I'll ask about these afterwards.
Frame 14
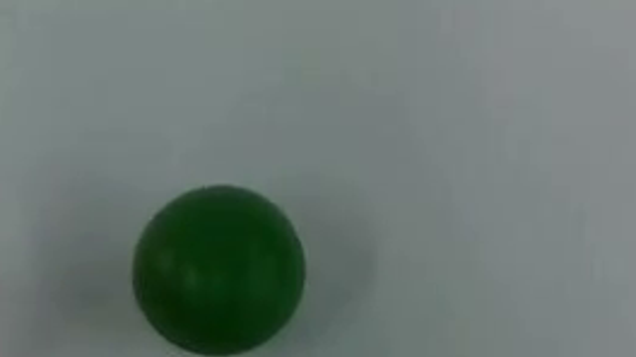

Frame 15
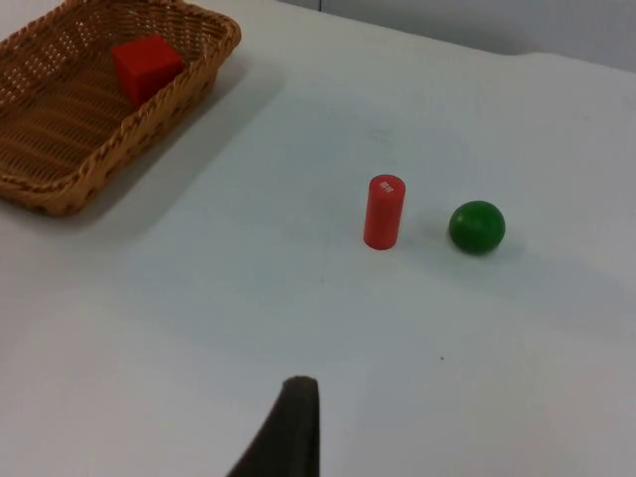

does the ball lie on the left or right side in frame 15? right
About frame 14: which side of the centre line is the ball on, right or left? left
